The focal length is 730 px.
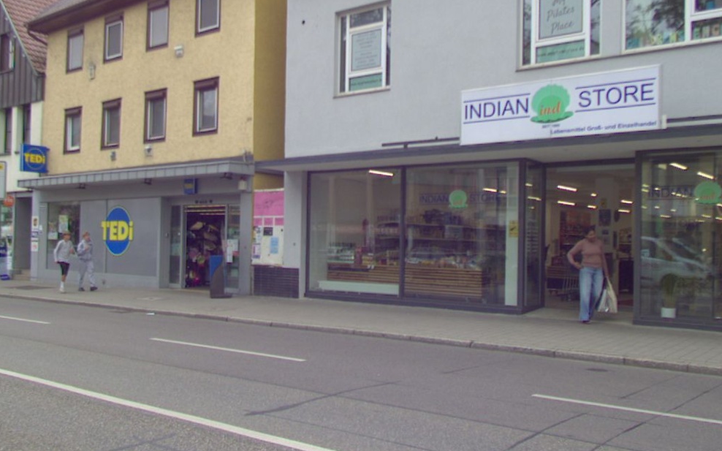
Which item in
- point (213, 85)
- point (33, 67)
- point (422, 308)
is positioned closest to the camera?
point (422, 308)

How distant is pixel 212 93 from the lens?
19.7m

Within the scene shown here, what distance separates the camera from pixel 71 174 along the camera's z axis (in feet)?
77.1

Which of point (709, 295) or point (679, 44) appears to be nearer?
point (679, 44)

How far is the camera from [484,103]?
44.6ft

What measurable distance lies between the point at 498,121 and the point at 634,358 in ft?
17.2

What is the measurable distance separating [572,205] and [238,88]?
1699 cm

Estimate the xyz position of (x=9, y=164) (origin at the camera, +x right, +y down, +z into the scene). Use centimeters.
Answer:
(-1294, -218, 2591)

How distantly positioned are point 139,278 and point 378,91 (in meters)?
9.51

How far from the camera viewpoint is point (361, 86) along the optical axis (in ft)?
55.0

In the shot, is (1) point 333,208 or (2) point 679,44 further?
(1) point 333,208

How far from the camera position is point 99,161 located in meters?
22.6

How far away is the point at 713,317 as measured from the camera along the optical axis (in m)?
13.2

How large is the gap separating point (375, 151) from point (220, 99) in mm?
6086

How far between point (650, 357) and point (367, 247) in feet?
34.9

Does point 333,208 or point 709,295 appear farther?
point 333,208

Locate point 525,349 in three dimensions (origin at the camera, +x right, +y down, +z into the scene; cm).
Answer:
(227, 169, 1043)

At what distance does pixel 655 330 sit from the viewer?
1221 cm

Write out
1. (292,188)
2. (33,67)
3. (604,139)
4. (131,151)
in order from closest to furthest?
(604,139) → (292,188) → (131,151) → (33,67)

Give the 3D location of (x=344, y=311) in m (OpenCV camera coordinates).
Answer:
(-0.36, 1.70, 14.93)

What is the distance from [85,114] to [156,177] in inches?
209

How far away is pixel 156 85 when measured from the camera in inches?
828

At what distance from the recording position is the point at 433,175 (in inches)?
659
